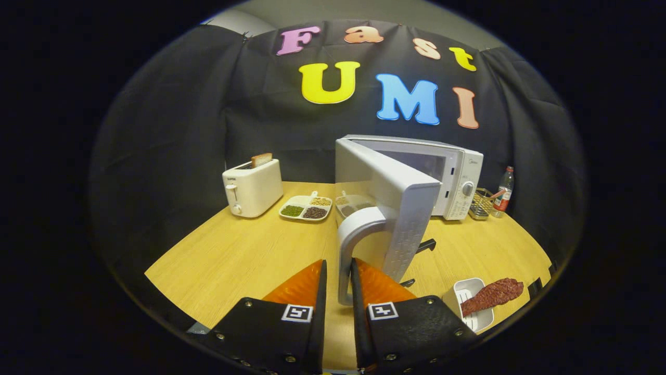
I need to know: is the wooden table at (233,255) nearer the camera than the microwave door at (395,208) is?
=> no
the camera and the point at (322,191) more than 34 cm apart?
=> yes
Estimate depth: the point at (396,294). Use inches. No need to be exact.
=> 3 in
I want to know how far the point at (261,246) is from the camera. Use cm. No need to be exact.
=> 36 cm
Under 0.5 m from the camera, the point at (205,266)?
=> yes
